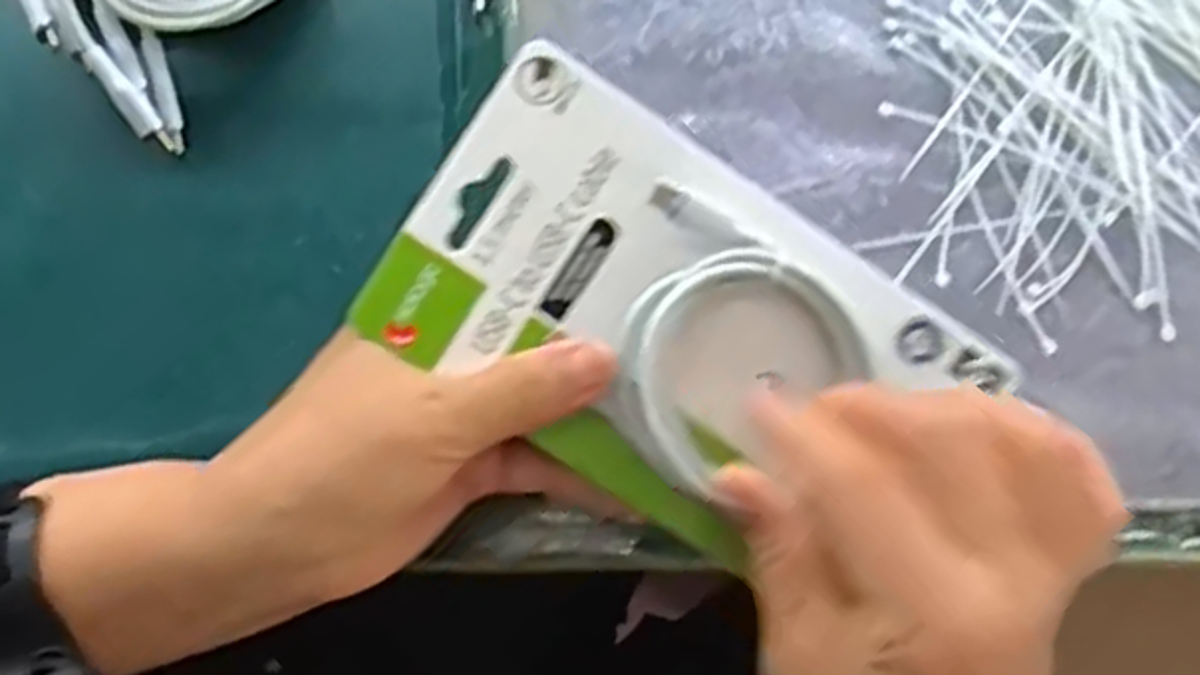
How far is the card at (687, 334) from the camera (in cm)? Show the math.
Edge pixels: (521, 47), (1013, 390)
True size ≈ 17.9 cm
Size in the image = √((1013 − 521)² + (390 − 47)²) = 600 px
Focal length ≈ 1170 px
Distance = focal length × true size / size in the image = 1170 × 17.9 / 600 = 34.9 cm
